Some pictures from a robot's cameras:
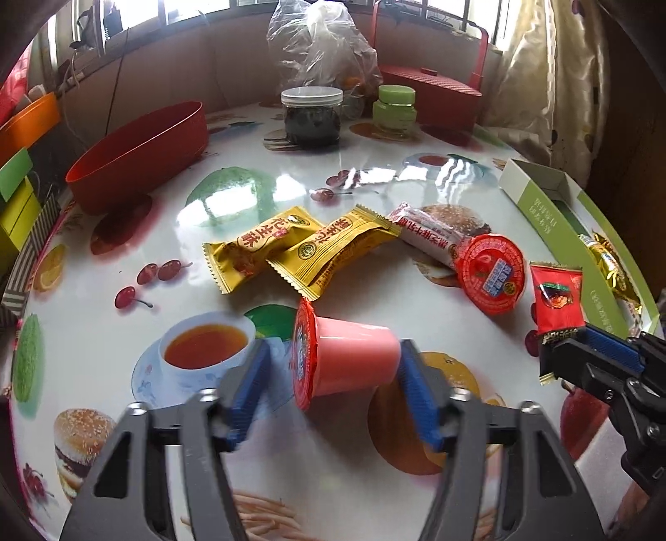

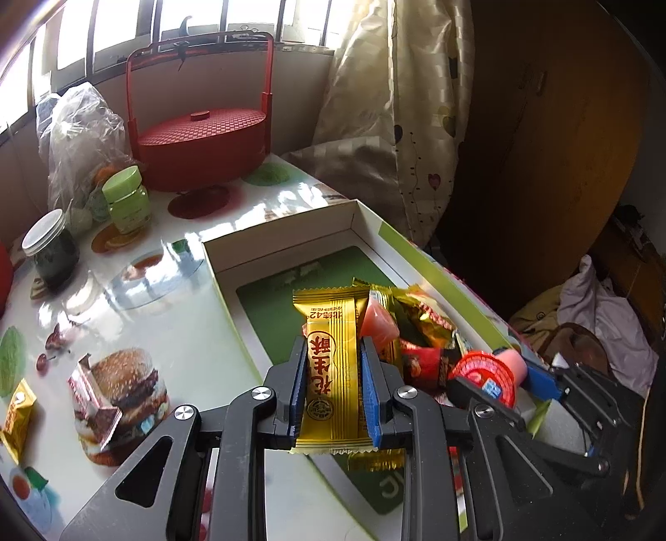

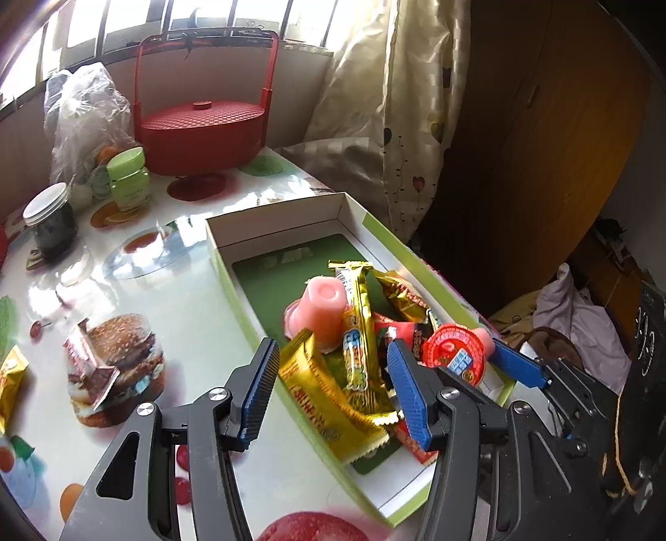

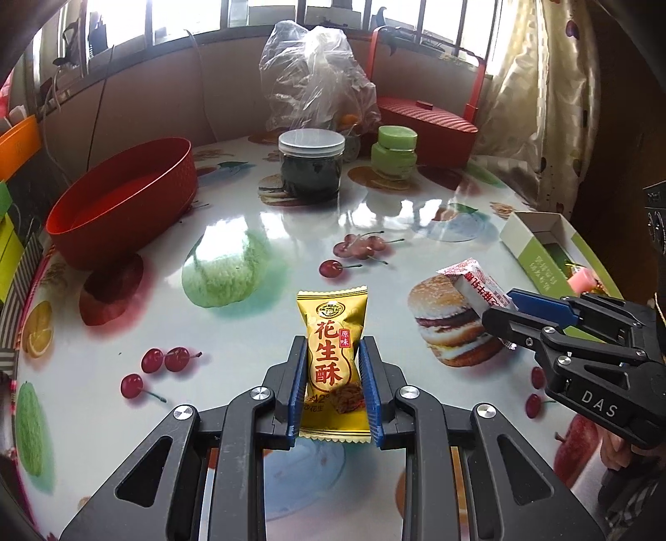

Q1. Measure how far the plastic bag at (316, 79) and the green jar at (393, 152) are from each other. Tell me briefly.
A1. Close to 13.7 centimetres.

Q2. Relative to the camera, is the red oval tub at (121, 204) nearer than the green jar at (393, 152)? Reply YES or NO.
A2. YES

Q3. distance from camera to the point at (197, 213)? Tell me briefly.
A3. Looks like 23.5 centimetres.

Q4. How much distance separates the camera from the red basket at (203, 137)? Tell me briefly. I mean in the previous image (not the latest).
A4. Roughly 26.8 centimetres.

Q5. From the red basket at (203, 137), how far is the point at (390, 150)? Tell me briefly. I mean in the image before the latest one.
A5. Roughly 41.1 centimetres.

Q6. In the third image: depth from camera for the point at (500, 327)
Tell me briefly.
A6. Close to 71.7 centimetres.

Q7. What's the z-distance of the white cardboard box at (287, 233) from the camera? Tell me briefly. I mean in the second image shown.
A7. 21.1 centimetres from the camera.

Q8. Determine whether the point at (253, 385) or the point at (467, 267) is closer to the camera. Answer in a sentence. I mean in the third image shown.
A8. The point at (253, 385) is nearer the lens.

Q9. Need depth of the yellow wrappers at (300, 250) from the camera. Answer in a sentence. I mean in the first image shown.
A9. It's about 14.6 centimetres away.

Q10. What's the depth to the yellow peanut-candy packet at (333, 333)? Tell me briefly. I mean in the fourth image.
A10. 11.4 centimetres from the camera.

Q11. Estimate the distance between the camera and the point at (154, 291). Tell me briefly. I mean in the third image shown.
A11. Maybe 17.2 centimetres.

